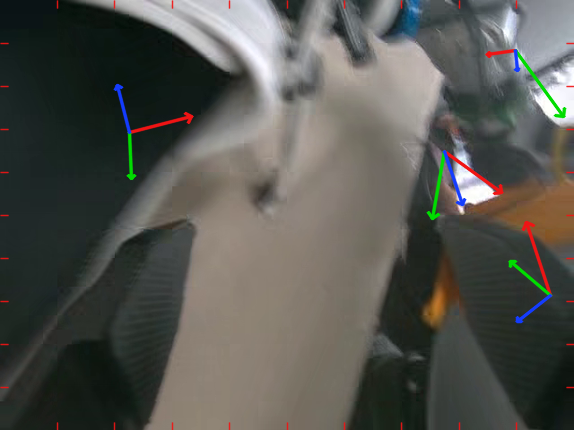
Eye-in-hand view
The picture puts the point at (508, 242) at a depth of 0.072 m.
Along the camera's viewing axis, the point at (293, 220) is 0.237 m out.
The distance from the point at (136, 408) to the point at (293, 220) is 0.179 m.
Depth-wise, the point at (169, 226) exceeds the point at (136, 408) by 0.024 m.
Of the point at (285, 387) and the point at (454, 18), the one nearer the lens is the point at (285, 387).
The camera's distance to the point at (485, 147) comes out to 0.341 m.
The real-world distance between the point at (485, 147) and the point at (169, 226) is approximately 0.344 m.
